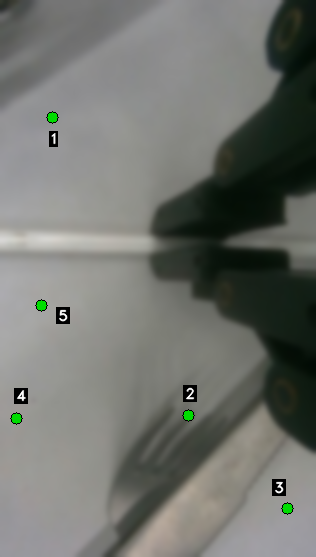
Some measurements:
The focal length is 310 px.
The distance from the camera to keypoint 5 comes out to 10.2 cm.
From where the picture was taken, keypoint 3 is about 11.9 cm away.
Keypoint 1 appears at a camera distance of 10.0 cm.
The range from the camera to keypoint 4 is 10.1 cm.
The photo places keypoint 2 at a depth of 11.1 cm.
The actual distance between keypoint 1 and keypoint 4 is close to 10.1 cm.
